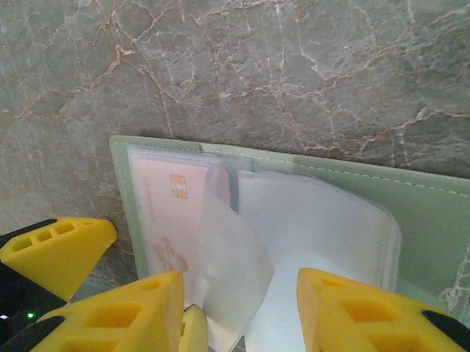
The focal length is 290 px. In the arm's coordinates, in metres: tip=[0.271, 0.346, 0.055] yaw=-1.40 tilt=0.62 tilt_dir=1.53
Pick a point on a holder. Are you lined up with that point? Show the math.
Holder: at (433, 213)
Where the gripper would land if lowered straight down: (273, 248)
Error right in the picture ≈ 0.049 m
Error up in the picture ≈ 0.023 m
Picture right, in the arm's axes = (cos(yaw), sin(yaw)) = (cos(-1.40), sin(-1.40)) = (0.170, -0.985)
Picture up, in the arm's axes = (-sin(yaw), cos(yaw)) = (0.985, 0.170)
Move = error right × picture right + error up × picture up = 0.049 × (0.170, -0.985) + 0.023 × (0.985, 0.170) = (0.031, -0.044) m
New position = tip + move = (0.271, 0.346) + (0.031, -0.044) = (0.302, 0.302) m
Length of the move = √(0.031² + (-0.044)²) = 0.054 m
Lined up (within 0.02 m)? 0.054 ≥ 0.02, so no
